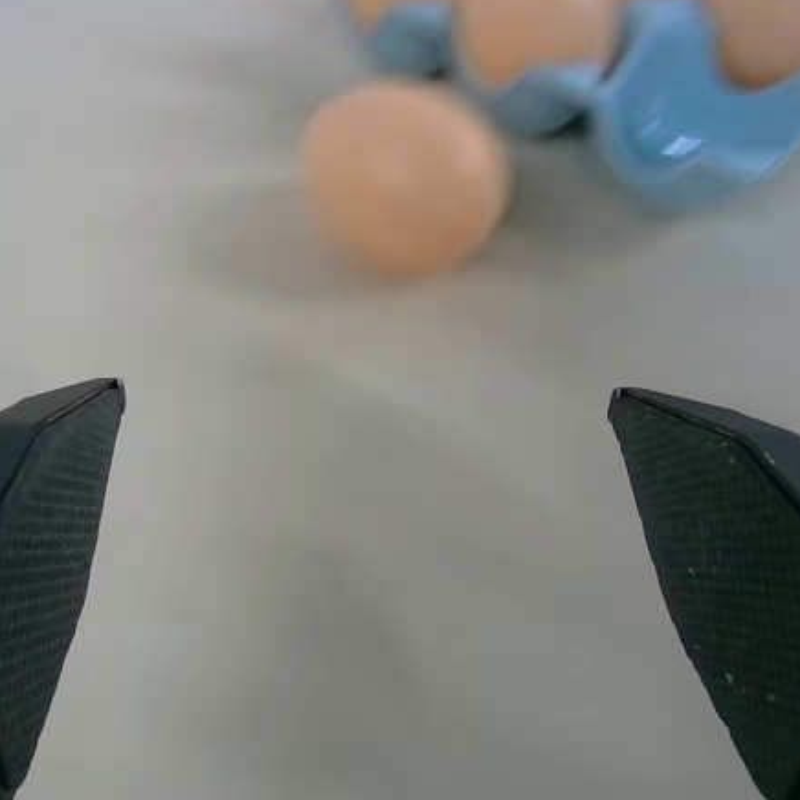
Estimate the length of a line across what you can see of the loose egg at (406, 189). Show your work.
Real span ≈ 4.2 cm
Endpoints: (406, 81), (406, 276)
Span in the image = 276 − 81 = 195 px
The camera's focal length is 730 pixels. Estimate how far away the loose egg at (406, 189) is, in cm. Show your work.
Distance from the camera = focal length × real span ÷ span in the image = 730 × 4.2 ÷ 195 = 15.7 cm
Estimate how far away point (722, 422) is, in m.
0.080
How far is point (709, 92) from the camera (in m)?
0.179
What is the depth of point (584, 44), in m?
0.169
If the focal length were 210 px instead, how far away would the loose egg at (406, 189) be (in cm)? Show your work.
Distance from the camera = focal length × real span ÷ span in the image = 210 × 4.2 ÷ 195 = 4.5 cm
